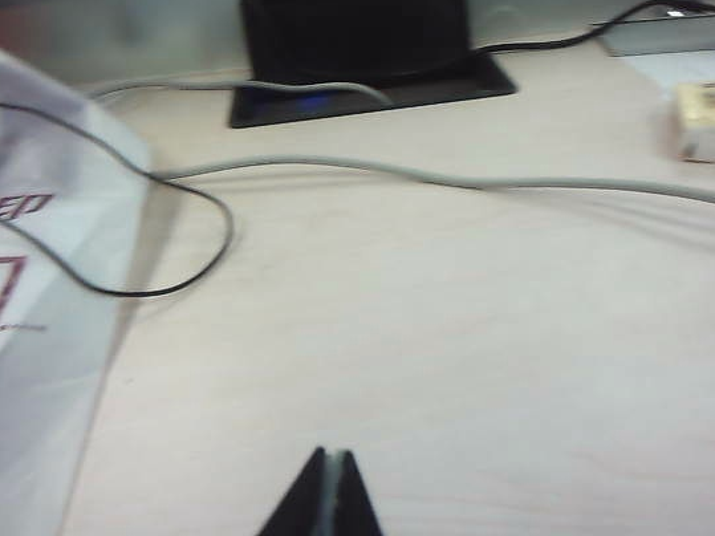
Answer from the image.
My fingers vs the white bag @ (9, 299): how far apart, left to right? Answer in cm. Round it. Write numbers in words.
Nineteen centimetres left
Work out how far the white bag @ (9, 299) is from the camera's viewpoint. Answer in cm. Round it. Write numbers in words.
Thirty-two centimetres
